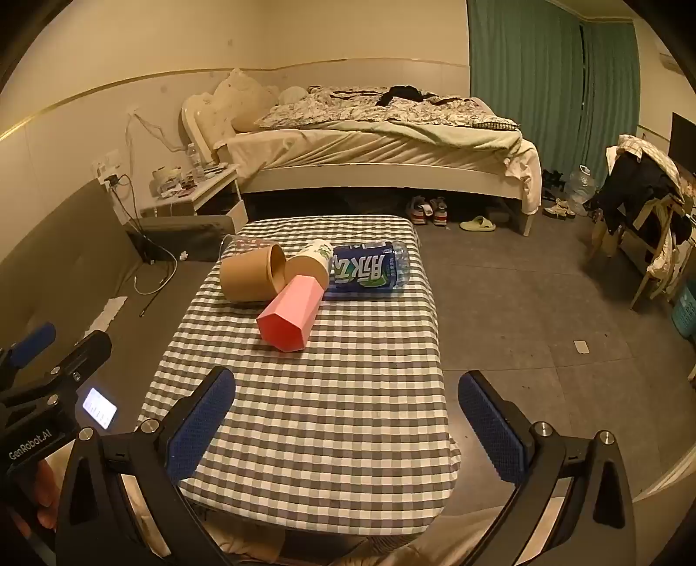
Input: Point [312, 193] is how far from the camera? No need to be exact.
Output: Approximately 178cm.
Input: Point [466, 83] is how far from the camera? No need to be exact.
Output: Approximately 195cm.
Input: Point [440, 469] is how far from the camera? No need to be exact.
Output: Approximately 22cm.
